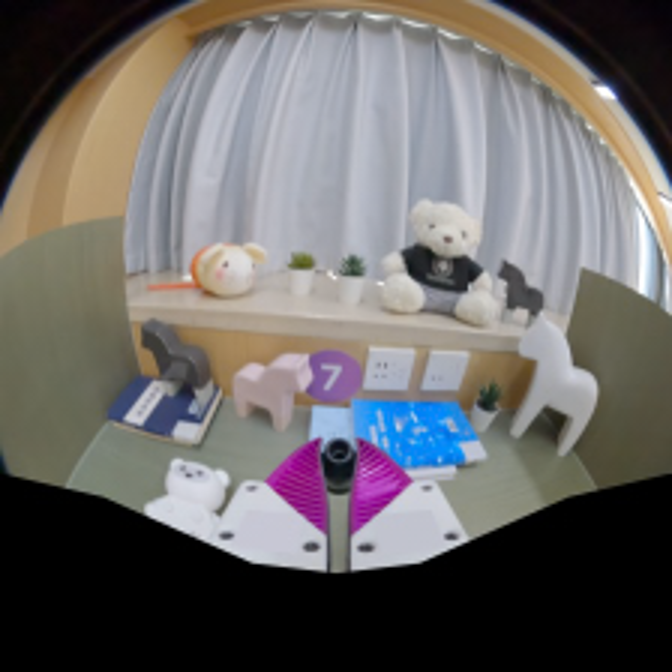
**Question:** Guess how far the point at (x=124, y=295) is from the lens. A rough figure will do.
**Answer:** 17 inches.

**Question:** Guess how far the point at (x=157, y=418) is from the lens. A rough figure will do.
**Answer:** 15 inches.

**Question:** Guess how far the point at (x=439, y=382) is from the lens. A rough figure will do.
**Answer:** 20 inches.

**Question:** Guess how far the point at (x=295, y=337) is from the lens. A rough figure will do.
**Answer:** 18 inches.

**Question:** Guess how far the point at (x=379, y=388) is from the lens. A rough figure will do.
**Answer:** 20 inches.

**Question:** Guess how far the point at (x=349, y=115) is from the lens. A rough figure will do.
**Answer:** 25 inches.

